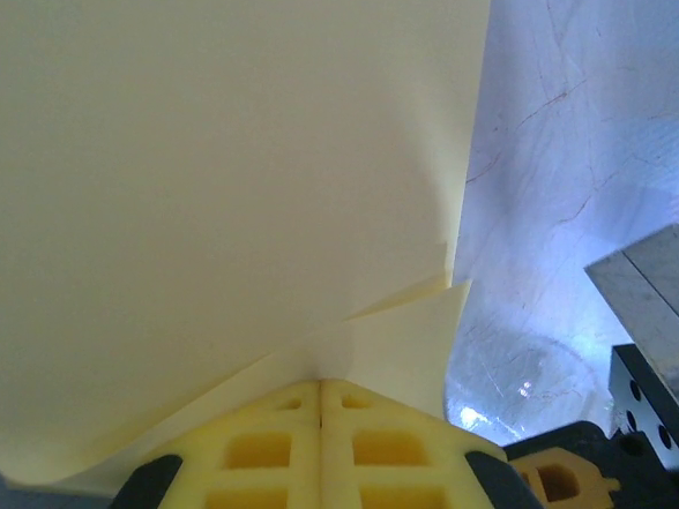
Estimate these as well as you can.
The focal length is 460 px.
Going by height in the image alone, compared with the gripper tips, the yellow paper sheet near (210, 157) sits higher.
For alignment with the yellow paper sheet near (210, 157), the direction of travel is left.
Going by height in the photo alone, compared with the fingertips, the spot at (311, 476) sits lower.
